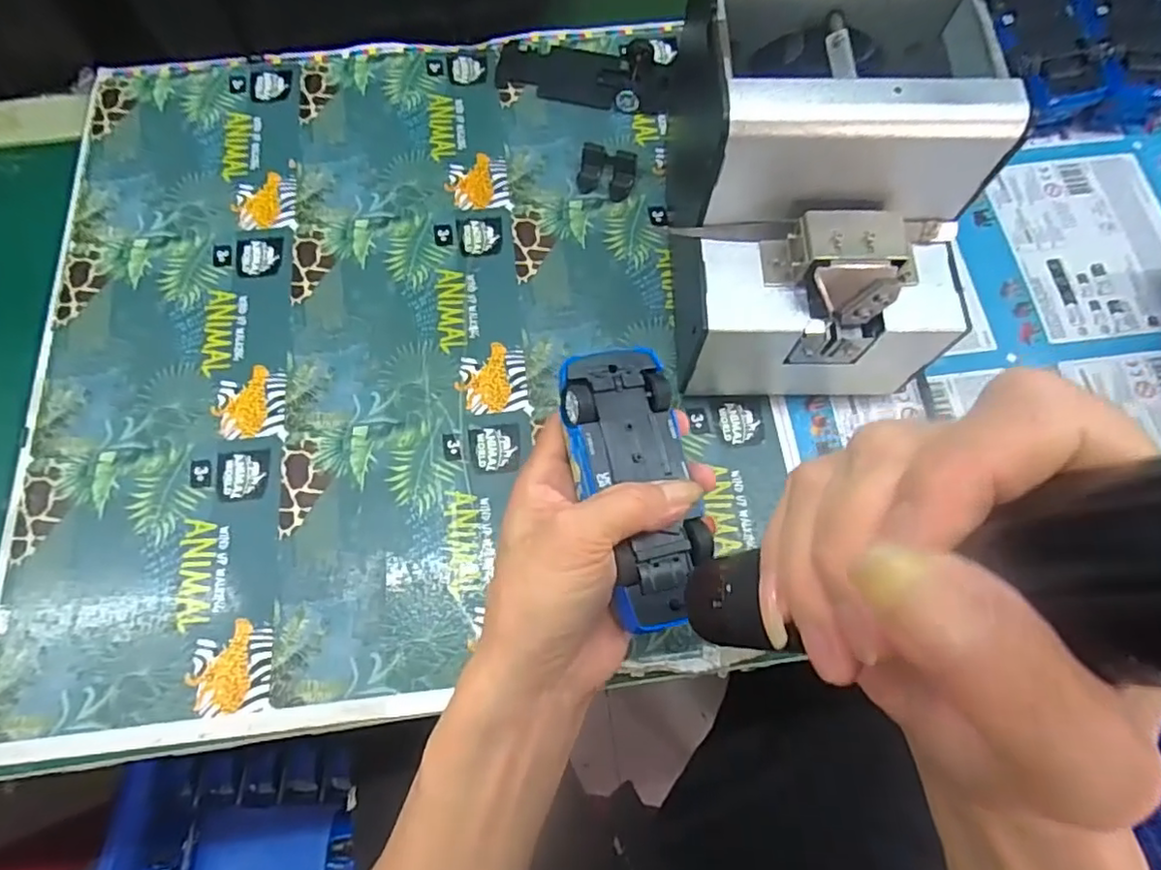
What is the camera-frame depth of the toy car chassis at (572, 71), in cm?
43.8
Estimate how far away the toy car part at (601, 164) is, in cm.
40.6
